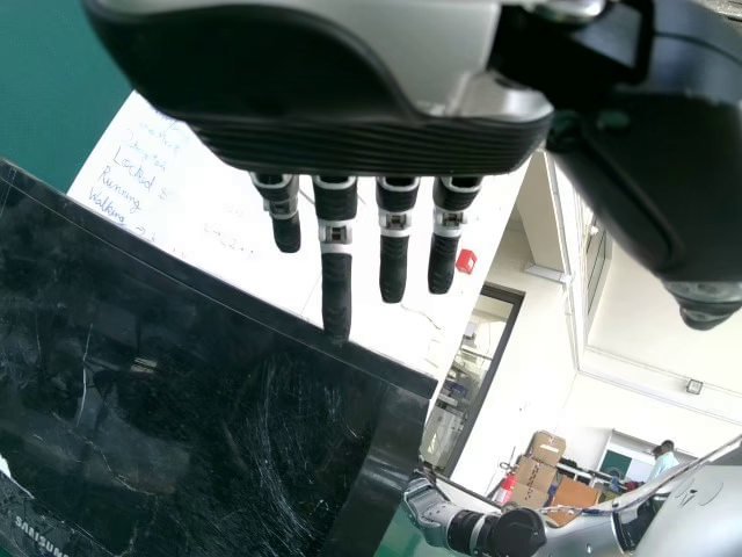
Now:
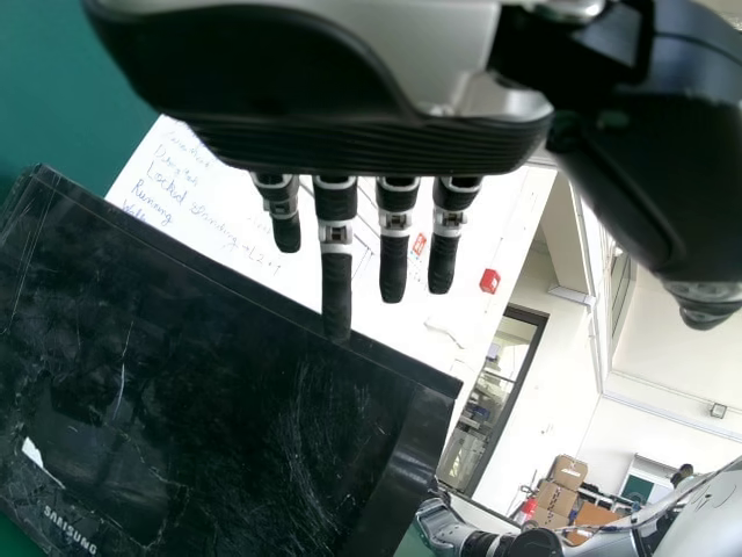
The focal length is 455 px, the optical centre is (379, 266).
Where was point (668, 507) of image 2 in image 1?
[649, 494]
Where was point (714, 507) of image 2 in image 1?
[701, 505]
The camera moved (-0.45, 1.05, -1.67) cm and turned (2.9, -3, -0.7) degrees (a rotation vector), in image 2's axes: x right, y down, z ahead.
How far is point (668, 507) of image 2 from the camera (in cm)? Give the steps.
Match in image 1: (649, 494)
Lens distortion: too large to triangulate
Depth by eye ≈ 34.9 cm
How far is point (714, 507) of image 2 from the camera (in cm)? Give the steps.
Match in image 1: (701, 505)
Lens distortion: too large to triangulate
Depth by eye ≈ 24.6 cm
